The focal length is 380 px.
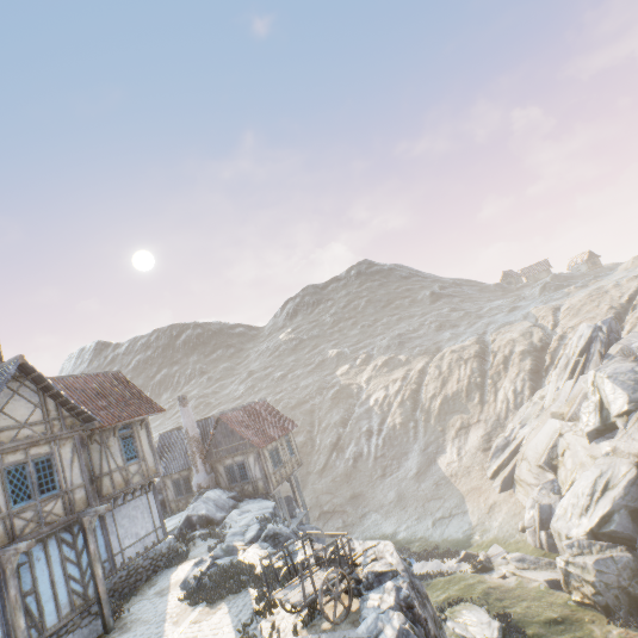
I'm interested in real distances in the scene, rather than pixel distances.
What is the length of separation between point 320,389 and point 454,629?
54122 millimetres

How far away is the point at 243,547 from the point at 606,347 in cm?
3114

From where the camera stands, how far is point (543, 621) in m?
18.4

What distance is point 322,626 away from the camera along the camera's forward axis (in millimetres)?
9444

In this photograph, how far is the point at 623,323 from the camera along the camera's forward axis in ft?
140

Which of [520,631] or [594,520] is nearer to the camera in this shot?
[520,631]

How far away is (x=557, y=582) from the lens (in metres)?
21.3

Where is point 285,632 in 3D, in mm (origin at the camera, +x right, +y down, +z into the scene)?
(-882, 8171, 9643)

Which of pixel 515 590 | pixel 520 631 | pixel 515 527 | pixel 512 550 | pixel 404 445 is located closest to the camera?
pixel 520 631

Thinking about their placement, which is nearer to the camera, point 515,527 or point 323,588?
point 323,588

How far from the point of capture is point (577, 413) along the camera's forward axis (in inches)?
1196

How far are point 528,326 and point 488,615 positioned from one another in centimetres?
4701

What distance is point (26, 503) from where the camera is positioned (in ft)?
39.1

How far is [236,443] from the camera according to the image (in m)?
25.6

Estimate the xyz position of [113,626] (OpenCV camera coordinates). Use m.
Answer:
(-7.16, 10.76, 12.60)

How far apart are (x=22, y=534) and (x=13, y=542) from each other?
0.29m

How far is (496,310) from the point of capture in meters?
81.5

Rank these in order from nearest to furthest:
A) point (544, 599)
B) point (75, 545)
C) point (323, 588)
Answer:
point (323, 588) < point (75, 545) < point (544, 599)

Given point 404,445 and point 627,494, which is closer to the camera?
point 627,494

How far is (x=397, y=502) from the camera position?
39.3 m

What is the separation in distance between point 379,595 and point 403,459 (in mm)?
38150

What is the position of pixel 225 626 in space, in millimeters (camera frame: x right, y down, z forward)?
(-2723, 8996, 10723)

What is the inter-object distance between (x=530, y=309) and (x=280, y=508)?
191 feet
